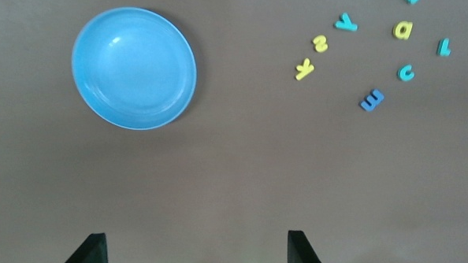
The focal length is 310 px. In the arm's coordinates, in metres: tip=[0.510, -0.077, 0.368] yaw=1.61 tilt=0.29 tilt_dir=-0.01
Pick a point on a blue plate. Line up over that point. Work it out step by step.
Blue plate: pixel (135, 68)
Going straight down, the gripper lands at: (214, 76)
Error right in the picture ≈ -0.130 m
Error up in the picture ≈ 0.018 m
Picture right, in the arm's axes = (cos(yaw), sin(yaw)) = (cos(1.61), sin(1.61)) = (-0.039, 0.999)
Picture up, in the arm's axes = (-sin(yaw), cos(yaw)) = (-0.999, -0.039)
Move = error right × picture right + error up × picture up = -0.130 × (-0.039, 0.999) + 0.018 × (-0.999, -0.039) = (-0.013, -0.131) m
New position = tip + move = (0.510, -0.077) + (-0.013, -0.131) = (0.497, -0.208) m
Distance to move = √((-0.013)² + (-0.131)²) = 0.132 m
Lined up already (within 0.02 m)? 0.132 ≥ 0.02, so no
